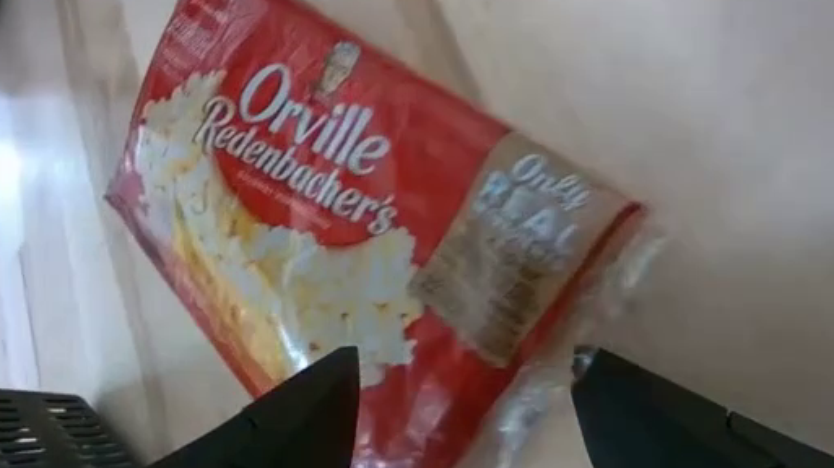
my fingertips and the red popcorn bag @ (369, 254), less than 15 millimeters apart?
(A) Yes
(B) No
(B)
